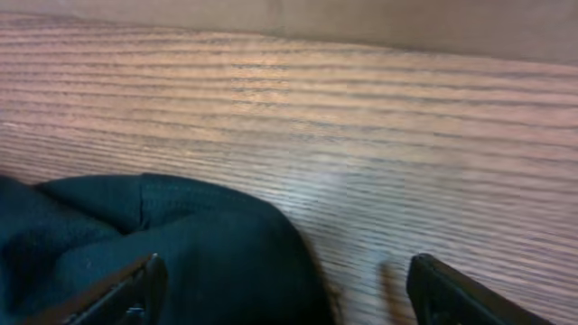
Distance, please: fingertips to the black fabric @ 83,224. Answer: It measures 9.5 cm.
